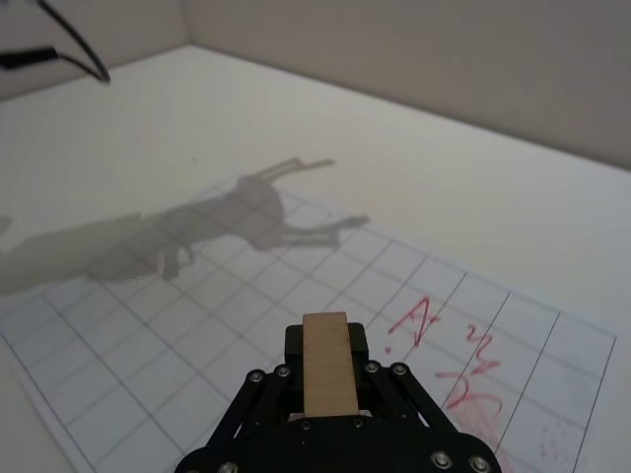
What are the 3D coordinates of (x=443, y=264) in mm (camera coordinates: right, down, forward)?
(80, 17, 241)

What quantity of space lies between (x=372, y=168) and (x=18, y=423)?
27.6cm

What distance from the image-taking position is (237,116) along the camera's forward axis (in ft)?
1.343

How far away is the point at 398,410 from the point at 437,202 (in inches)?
7.56

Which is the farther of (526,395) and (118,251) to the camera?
(118,251)

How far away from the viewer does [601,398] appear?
0.177 metres

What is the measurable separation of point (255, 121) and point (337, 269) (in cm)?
21.9

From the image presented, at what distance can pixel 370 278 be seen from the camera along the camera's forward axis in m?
0.236

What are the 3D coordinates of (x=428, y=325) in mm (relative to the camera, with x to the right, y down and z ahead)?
(62, 48, 210)

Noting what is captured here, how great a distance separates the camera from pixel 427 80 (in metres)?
0.377

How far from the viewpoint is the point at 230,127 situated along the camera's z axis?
39.3cm

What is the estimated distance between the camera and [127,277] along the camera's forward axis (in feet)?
0.816

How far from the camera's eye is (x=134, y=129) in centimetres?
40.7

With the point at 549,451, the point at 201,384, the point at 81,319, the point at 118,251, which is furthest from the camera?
the point at 118,251

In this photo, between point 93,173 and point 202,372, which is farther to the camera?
point 93,173

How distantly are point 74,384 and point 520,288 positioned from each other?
0.815 feet

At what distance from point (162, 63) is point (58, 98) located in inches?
5.64

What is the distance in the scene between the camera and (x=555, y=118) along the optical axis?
1.034 feet

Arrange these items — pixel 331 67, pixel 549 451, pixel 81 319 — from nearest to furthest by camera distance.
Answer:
pixel 549 451
pixel 81 319
pixel 331 67

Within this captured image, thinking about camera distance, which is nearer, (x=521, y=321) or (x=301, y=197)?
(x=521, y=321)

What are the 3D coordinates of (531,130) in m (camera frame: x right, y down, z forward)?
(0.189, -0.092, 0.334)

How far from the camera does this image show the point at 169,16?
1.896 ft

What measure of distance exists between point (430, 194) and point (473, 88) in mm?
132
